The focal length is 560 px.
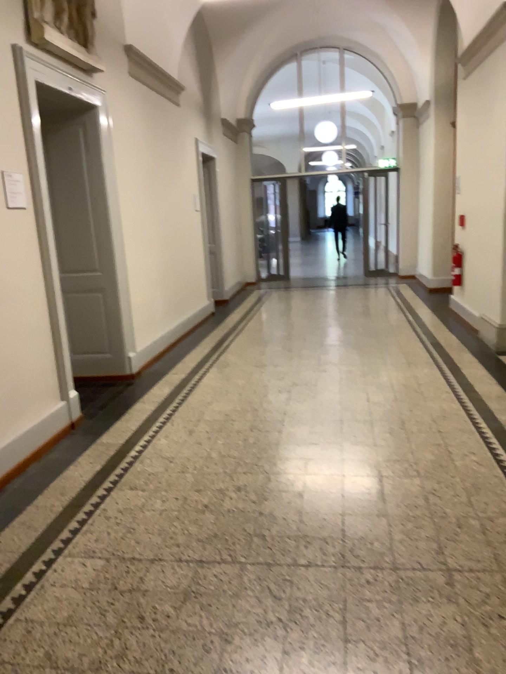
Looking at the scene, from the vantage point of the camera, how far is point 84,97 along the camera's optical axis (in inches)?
168

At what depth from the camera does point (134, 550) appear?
8.08ft

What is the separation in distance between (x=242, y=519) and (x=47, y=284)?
2059 millimetres

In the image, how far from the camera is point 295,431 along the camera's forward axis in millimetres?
3676

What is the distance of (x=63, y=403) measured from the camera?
12.5ft

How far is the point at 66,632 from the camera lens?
200cm

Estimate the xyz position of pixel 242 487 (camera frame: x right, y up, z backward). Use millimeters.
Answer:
(-61, -803, -2979)

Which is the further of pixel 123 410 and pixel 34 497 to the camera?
pixel 123 410

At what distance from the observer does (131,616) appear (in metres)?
2.06

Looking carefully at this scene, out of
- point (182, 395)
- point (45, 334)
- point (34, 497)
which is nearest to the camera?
point (34, 497)

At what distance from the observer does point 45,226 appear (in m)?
3.71

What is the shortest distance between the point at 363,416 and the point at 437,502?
3.95ft

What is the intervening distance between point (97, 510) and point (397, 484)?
5.00 feet

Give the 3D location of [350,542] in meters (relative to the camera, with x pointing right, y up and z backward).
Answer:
(0.42, -0.89, -2.43)

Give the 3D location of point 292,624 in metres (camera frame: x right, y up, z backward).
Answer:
(0.13, -1.01, -1.97)

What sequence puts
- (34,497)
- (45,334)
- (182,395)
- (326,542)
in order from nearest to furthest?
(326,542), (34,497), (45,334), (182,395)

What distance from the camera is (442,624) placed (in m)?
1.93

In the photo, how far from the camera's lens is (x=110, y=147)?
4.77 meters

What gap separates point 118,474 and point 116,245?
2368 mm

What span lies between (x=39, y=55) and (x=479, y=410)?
12.4ft

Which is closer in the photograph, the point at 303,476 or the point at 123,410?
the point at 303,476

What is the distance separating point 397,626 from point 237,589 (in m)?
0.61
